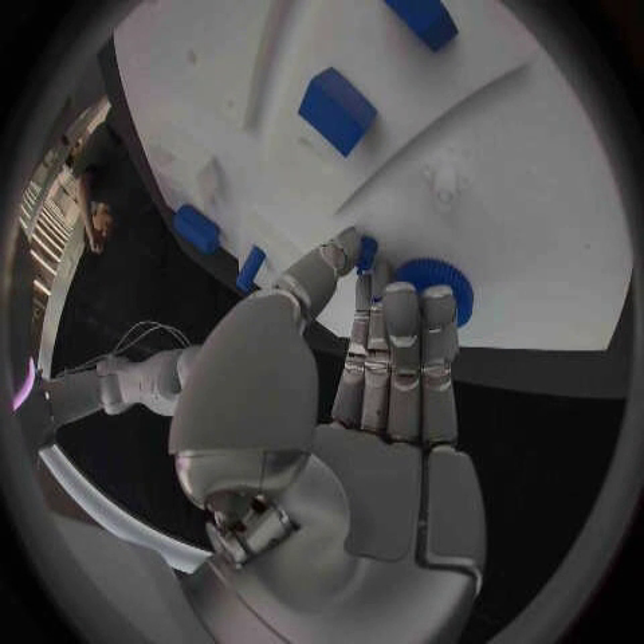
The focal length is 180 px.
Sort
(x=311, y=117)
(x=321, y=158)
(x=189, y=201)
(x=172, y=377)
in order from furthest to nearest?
(x=172, y=377) > (x=189, y=201) > (x=321, y=158) > (x=311, y=117)

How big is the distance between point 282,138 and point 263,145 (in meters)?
0.025

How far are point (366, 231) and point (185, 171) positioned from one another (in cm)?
16.3

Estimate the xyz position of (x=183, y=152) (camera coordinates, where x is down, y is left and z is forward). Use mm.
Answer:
(-114, 117, 100)

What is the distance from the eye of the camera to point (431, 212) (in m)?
0.075

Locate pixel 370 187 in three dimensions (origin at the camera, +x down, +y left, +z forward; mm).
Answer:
(-55, -24, 82)

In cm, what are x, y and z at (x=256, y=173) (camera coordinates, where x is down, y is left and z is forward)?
(-8.3, 4.6, 10.7)

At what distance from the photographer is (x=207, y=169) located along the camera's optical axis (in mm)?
107

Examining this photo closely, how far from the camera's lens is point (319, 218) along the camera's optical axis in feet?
0.374

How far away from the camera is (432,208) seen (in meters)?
0.073

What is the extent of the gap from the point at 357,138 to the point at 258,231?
12.7 cm

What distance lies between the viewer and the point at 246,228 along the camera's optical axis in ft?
0.509

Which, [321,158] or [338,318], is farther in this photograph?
[338,318]

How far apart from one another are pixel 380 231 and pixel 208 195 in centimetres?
14.9

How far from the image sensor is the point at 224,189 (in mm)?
135

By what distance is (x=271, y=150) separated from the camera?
0.080 m

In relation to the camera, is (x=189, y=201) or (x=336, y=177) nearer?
(x=336, y=177)

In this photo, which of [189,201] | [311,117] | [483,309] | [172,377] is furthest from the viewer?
[172,377]

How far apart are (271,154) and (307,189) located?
1.04 inches

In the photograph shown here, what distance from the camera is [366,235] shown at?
0.365 ft

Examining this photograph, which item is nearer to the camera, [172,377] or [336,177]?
[336,177]

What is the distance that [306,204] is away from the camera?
0.351ft

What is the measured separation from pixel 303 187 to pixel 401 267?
0.075 m
